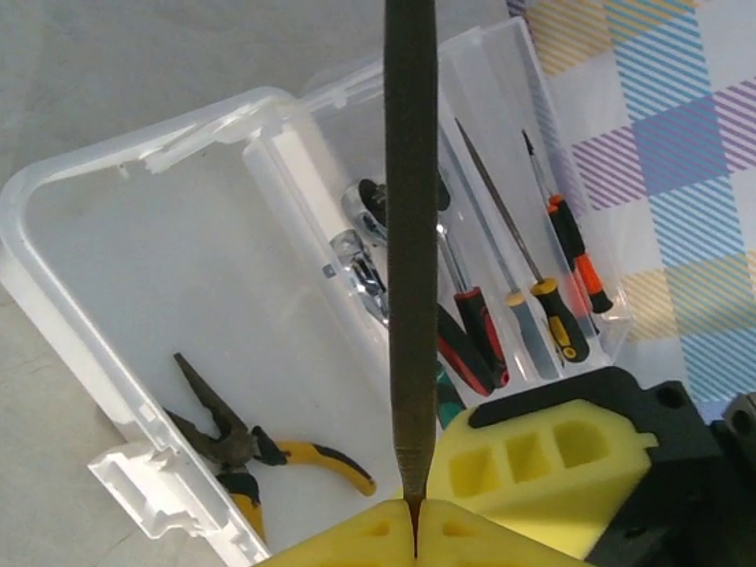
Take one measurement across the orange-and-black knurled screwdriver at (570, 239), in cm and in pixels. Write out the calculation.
Physical size ≈ 14.3 cm
Opposite edges: (522, 131), (603, 313)
Size in the image = sqrt((603 - 522)^2 + (313 - 131)^2) = 199 px
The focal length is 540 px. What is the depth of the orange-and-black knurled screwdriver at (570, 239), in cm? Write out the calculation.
Depth = focal length * physical size / size in the image = 540 * 14.3 / 199 = 38.8 cm
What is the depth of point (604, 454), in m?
0.108
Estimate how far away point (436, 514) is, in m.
0.083
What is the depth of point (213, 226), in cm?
30.4
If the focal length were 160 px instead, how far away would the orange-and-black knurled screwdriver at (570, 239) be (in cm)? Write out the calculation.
Depth = focal length * physical size / size in the image = 160 * 14.3 / 199 = 11.5 cm
